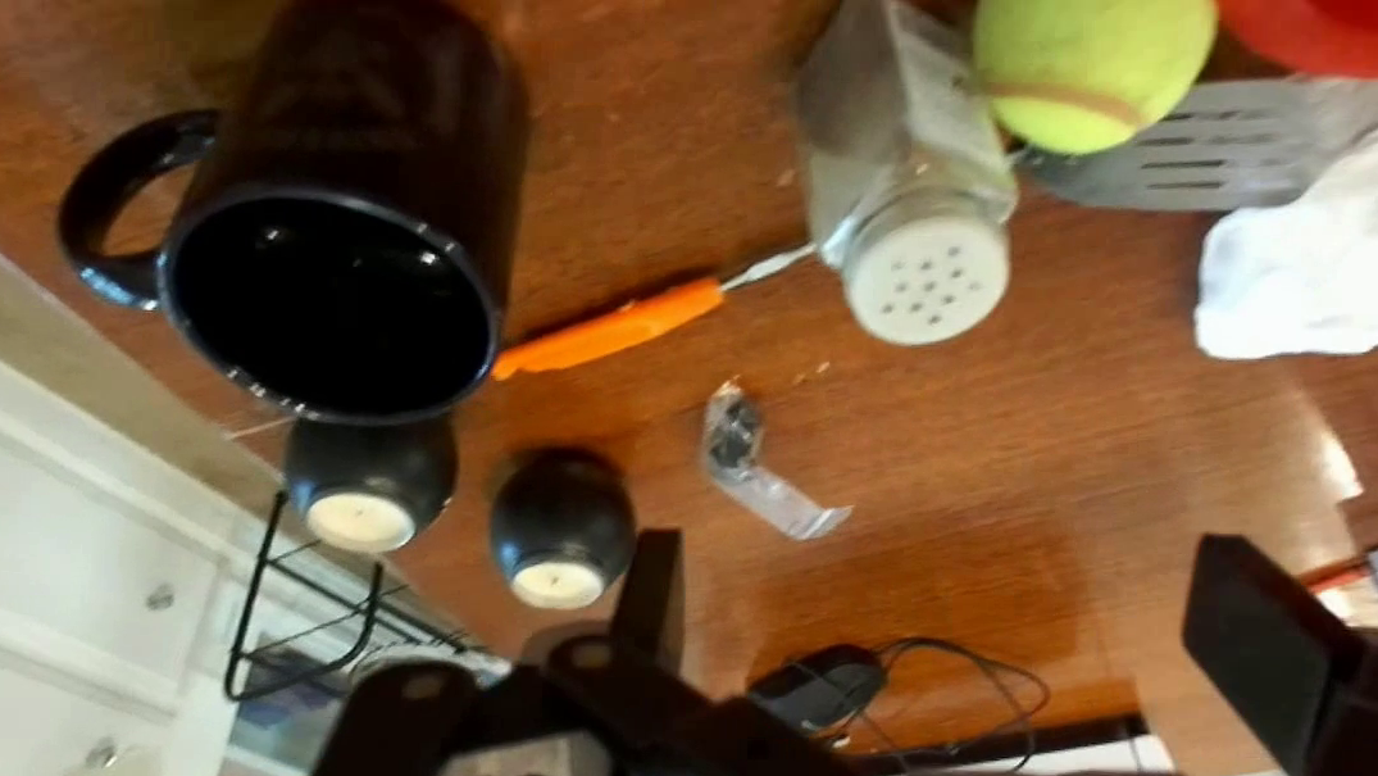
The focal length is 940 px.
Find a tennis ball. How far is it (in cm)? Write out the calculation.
Position in the image: (1086, 62)
Edge pixels: (979, 76), (1195, 76)
Size in the image = 1195 - 979 = 216 px
Real size ≈ 5.5 cm
Depth = focal length × real size / size in the image = 940 × 5.5 / 216 = 23.9 cm
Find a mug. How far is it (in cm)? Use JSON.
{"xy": [322, 273], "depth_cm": 26.9}
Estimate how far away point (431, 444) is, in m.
0.39
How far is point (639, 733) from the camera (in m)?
0.10
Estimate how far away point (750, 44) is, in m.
0.29
